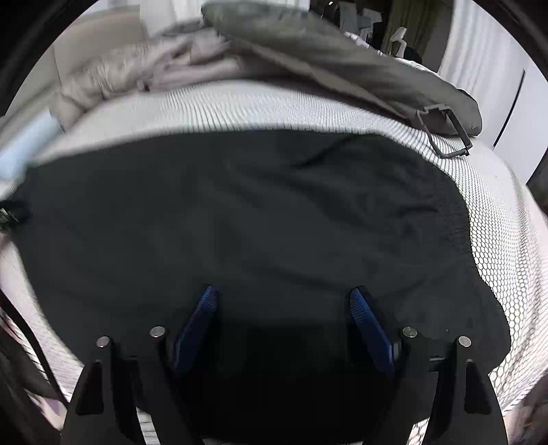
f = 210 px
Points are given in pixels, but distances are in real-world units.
Query: Next, the distance between the spot at pixel 139,76 and the spot at pixel 324,66.
Result: Approximately 64.7 cm.
Query: How far off is the spot at pixel 219,64 from whoever took this picture?
Result: Approximately 47.8 cm.
Query: depth of the spot at pixel 411,107
Result: Approximately 37.9 cm.
Query: Any idea how far the spot at pixel 411,107 is from the spot at pixel 209,59?
Result: Approximately 60.6 cm.
Query: How far is the spot at pixel 411,75 from me, looking through this camera?
Result: Approximately 33.9 cm.
Query: Say the depth of the spot at pixel 209,59.
Result: Approximately 47.1 cm.
Query: In this picture, how far from the camera is the spot at pixel 324,66?
Result: Approximately 39.6 cm.
Query: What's the range from the camera to the spot at pixel 346,65?
Result: Approximately 37.1 cm.
